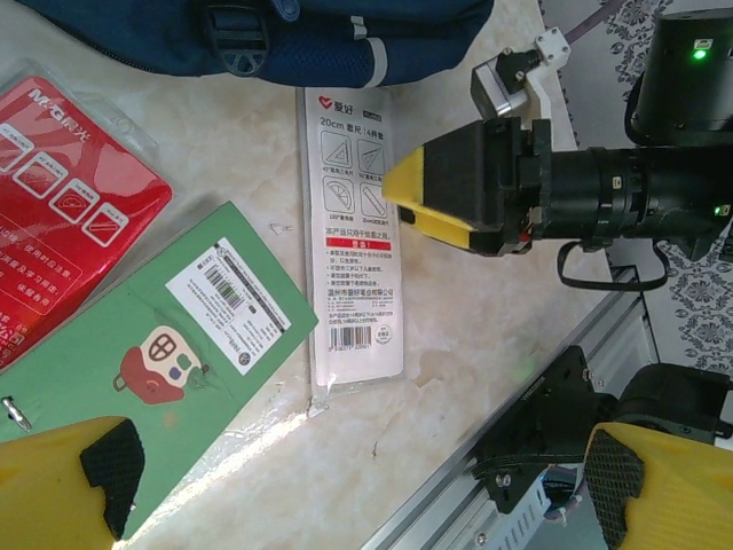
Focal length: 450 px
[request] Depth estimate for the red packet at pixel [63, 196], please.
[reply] 20.4 cm
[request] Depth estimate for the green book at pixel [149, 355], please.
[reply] 21.1 cm
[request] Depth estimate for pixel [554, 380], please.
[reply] 45.1 cm
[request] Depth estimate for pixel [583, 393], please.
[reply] 41.1 cm
